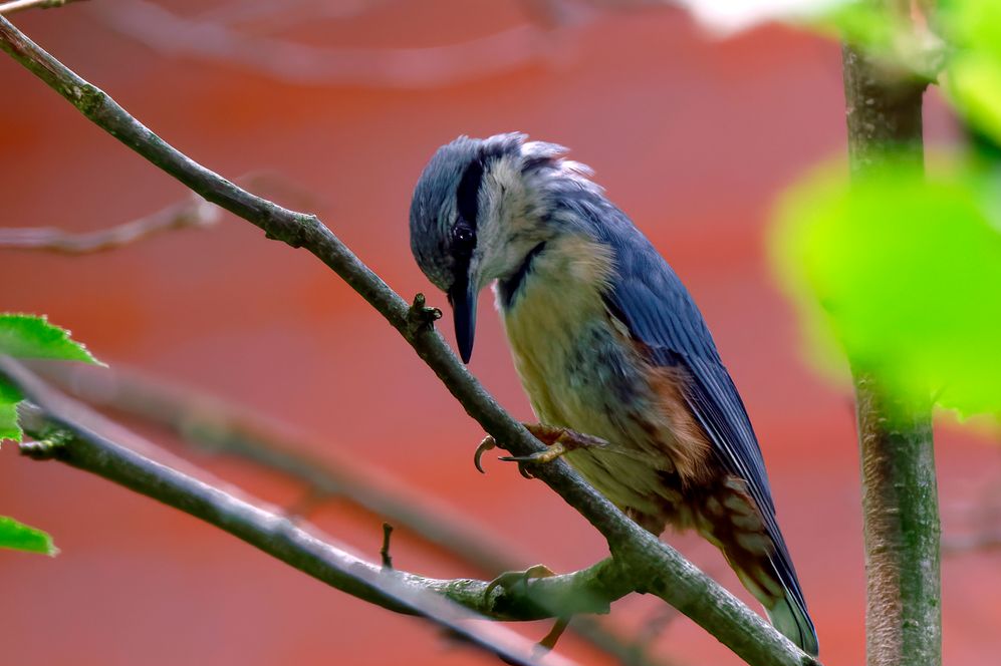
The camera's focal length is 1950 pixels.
- required jaw opening for the bird at (604,352): 49 millimetres
- the bird at (604,352) camera depth: 361 millimetres
